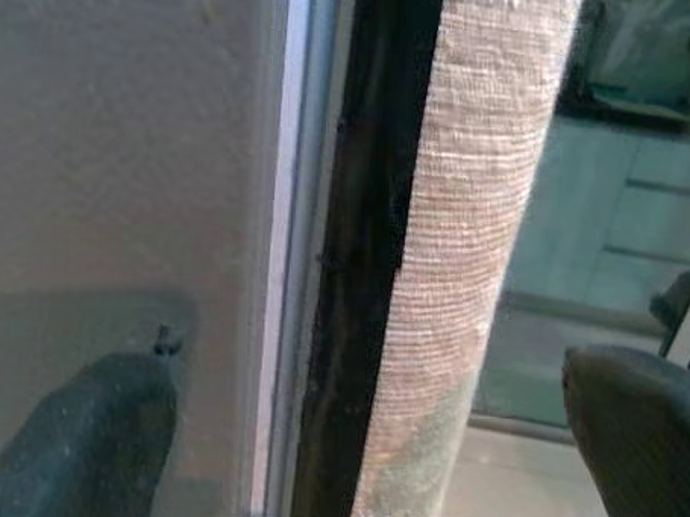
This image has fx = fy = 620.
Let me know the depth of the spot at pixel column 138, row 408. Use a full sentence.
In this image, the depth of the spot at pixel column 138, row 408 is roughly 3.3 inches.
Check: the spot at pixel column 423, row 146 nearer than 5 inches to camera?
yes
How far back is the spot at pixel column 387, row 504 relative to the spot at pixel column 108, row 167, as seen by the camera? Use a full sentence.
The range offset of the spot at pixel column 387, row 504 beyond the spot at pixel column 108, row 167 is 1.6 inches.
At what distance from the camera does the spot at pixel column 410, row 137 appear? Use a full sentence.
The depth of the spot at pixel column 410, row 137 is 3.3 inches.
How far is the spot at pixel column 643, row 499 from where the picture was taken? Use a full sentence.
From the lens, the spot at pixel column 643, row 499 is about 3.1 inches away.
